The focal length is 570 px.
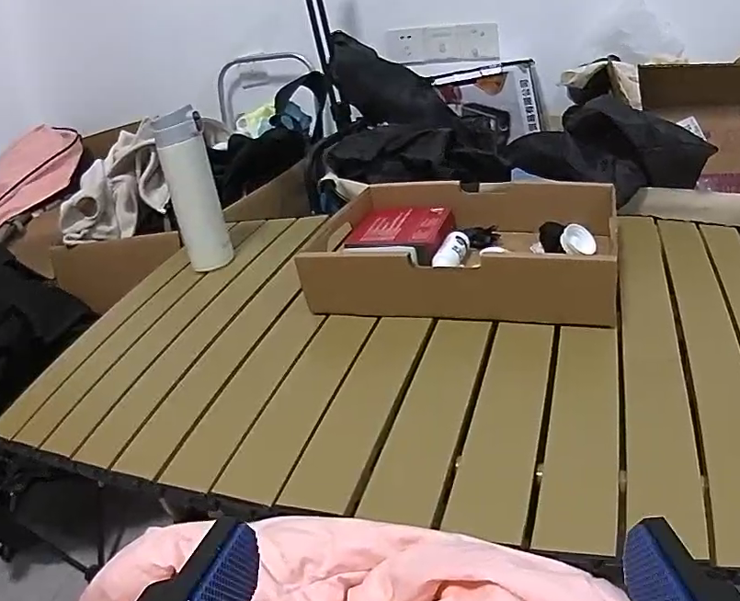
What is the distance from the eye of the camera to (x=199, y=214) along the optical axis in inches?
28.93

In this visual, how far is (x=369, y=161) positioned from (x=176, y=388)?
560mm

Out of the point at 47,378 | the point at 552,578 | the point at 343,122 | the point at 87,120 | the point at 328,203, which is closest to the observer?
the point at 552,578

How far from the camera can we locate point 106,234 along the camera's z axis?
1.029 m

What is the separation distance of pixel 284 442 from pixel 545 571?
0.240m

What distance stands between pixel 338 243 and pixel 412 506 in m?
0.372

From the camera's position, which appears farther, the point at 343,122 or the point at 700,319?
the point at 343,122

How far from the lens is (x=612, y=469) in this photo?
34.8cm

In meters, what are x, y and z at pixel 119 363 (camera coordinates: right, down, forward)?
(-0.289, 0.064, 0.603)

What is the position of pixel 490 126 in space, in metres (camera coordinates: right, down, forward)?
(0.247, -0.377, 1.150)

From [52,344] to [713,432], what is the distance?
99.8 cm

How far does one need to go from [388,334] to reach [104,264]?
71.5 centimetres

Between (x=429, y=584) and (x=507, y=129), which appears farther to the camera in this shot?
(x=507, y=129)

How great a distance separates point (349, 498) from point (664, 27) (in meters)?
1.132

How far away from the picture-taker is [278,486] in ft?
1.297

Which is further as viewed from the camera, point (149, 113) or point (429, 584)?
point (149, 113)

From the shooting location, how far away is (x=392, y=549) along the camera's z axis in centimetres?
29.9

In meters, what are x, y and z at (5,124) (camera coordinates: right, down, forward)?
(-1.362, -0.688, 1.714)

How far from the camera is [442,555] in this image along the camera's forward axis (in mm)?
275

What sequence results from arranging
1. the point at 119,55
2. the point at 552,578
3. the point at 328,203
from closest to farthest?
the point at 552,578
the point at 328,203
the point at 119,55

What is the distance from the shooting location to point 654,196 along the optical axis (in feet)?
2.324

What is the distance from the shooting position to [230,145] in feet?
3.357

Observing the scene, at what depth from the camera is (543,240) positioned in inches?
24.68
